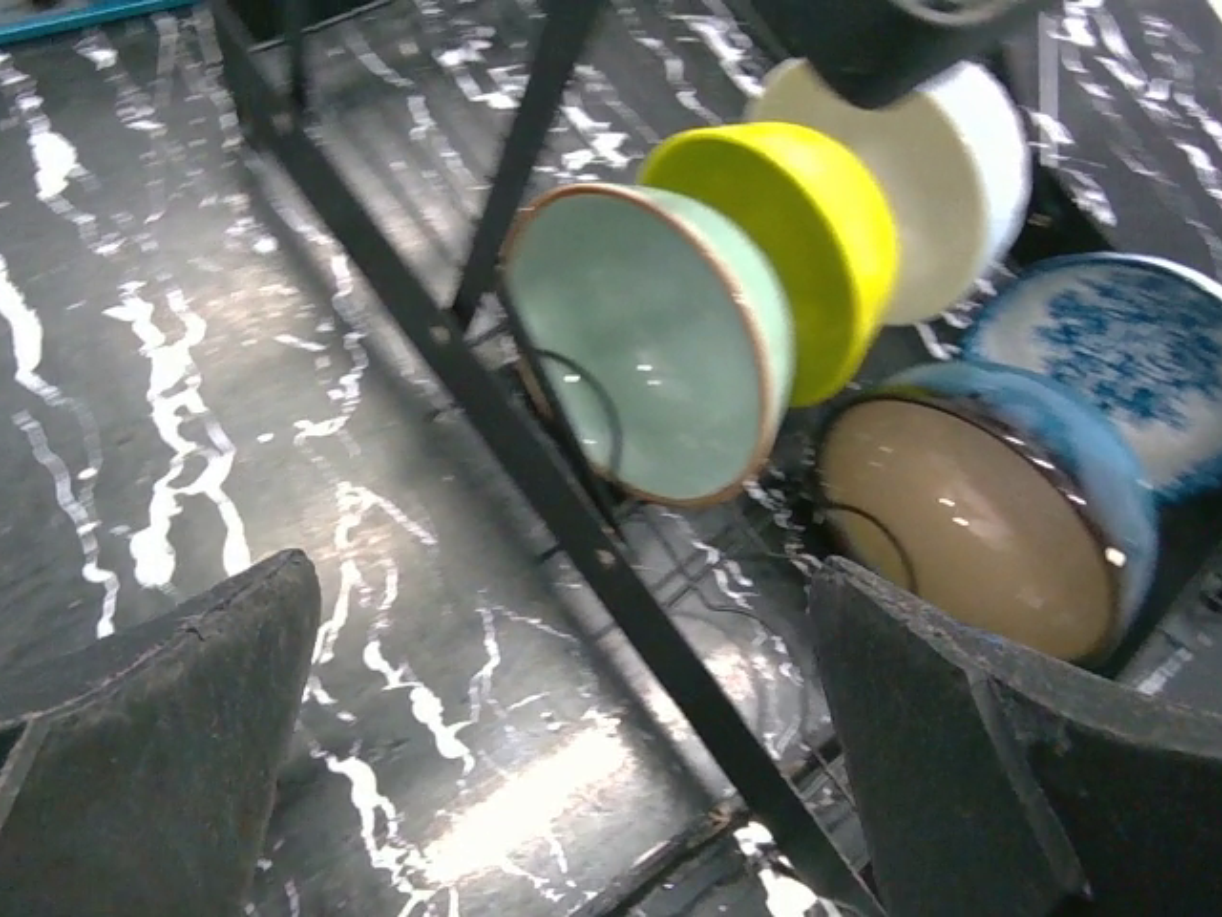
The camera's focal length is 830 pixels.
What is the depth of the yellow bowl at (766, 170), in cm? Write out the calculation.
Actual size ≈ 9.0 cm
Edge pixels: (721, 126), (869, 344)
Apparent size = √((869 − 721)² + (344 − 126)²) = 263 px
Depth = focal length × actual size ÷ apparent size = 830 × 9.0 ÷ 263 = 28.4 cm
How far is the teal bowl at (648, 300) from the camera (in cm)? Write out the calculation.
Actual size ≈ 11.1 cm
Edge pixels: (588, 183), (740, 487)
Apparent size = √((740 − 588)² + (487 − 183)²) = 340 px
Depth = focal length × actual size ÷ apparent size = 830 × 11.1 ÷ 340 = 27.1 cm
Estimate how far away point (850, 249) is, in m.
0.27
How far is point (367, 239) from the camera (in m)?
0.28
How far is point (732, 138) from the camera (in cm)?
27.9
